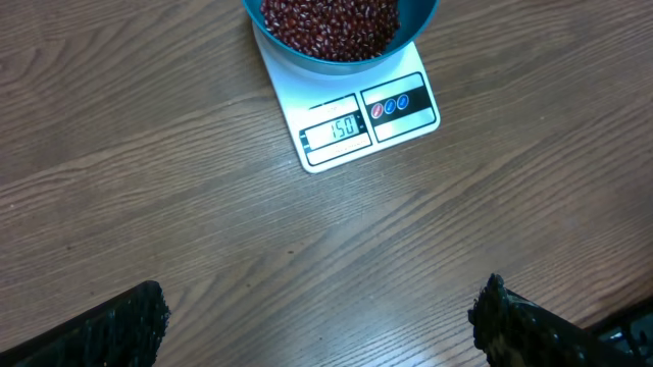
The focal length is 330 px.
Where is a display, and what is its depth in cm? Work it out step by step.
Location: (337, 130)
Edges: (308, 140), (356, 123)
Size in pixels = √((356 − 308)² + (140 − 123)²) = 51 px
Actual size ≈ 5.2 cm
Distance from the camera = focal length × actual size / size in pixels = 330 × 5.2 / 51 = 33.6 cm
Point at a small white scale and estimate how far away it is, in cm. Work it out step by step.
Location: (354, 113)
Edges: (279, 101), (417, 52)
Size in pixels = √((417 − 279)² + (101 − 52)²) = 146 px
Actual size ≈ 15.1 cm
Distance from the camera = focal length × actual size / size in pixels = 330 × 15.1 / 146 = 34.1 cm
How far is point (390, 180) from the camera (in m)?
0.351
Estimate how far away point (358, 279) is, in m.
0.340
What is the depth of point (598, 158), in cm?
37.1
